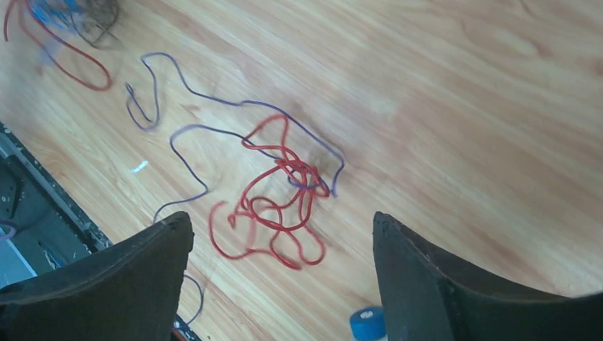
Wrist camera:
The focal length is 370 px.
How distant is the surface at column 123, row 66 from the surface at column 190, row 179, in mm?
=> ~142 millimeters
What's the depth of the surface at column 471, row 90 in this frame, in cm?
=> ~22.5 centimeters
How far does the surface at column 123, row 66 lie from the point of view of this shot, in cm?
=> ~37.3 centimeters
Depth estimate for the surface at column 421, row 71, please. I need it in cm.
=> ~23.7 centimeters
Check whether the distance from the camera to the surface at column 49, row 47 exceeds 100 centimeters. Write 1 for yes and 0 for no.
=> 0
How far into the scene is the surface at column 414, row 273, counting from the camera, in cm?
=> ~9.3 centimeters
